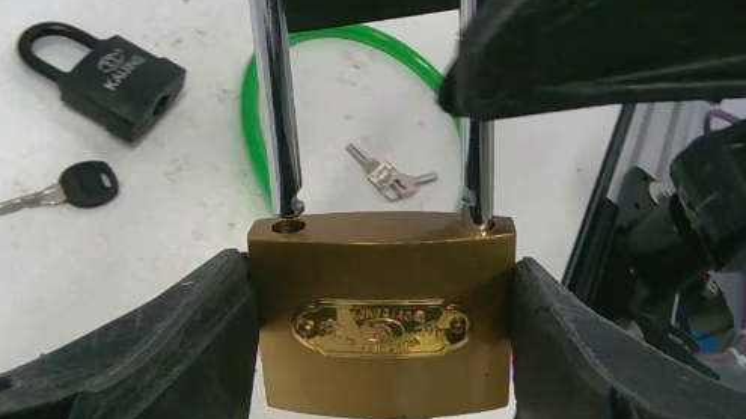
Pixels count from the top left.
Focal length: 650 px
Query: real length of the black padlock at (122,86)? Use cm. Round it. Spell it out.
Result: nine centimetres
Query: Of the black padlock at (122,86) and the brass padlock at (379,284), which is a longer way from the camera?
Result: the black padlock
Query: What's the camera depth reading for the small key at (86,186)? Use cm. Round it. Spell it out.
Result: thirty-five centimetres
